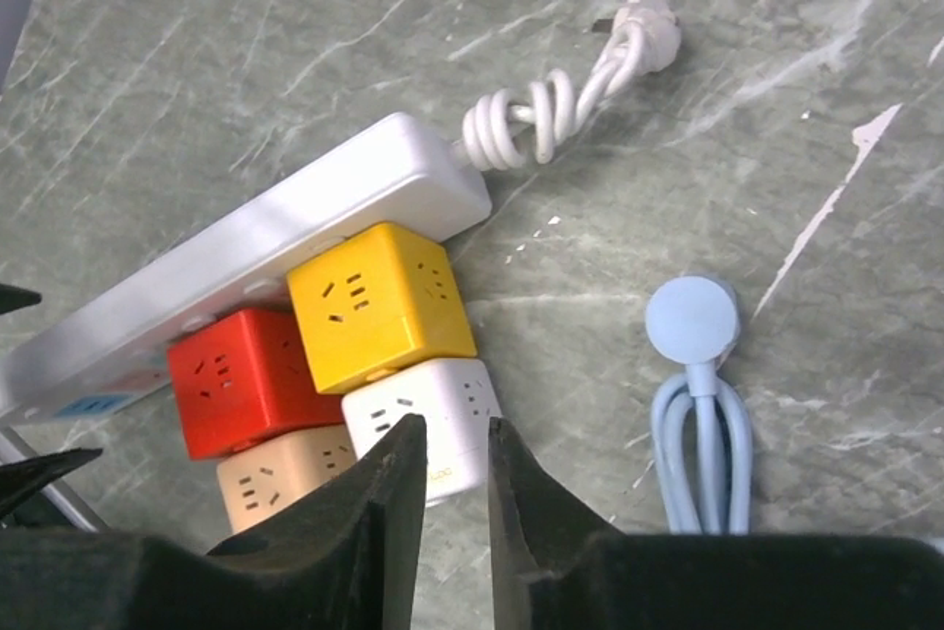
### Filling the blank in 'the red cube adapter at [241, 380] is to the ___ of the white plastic power strip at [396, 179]', which word makes it false, left or right?
Options: left | right
right

### Discarding the one that sits higher in the picture, which of the beige cube adapter at [272, 474] or the white plastic power strip is kept?
Options: the beige cube adapter | the white plastic power strip
the beige cube adapter

### Would tapping the beige cube adapter at [272, 474] from the right move it closer to the middle of the image?
Options: no | yes
no

### Which direction, right or left as seen in the image, should the white plastic power strip be nudged to get it closer to the red cube adapter at [241, 380]?
Options: right | left
left

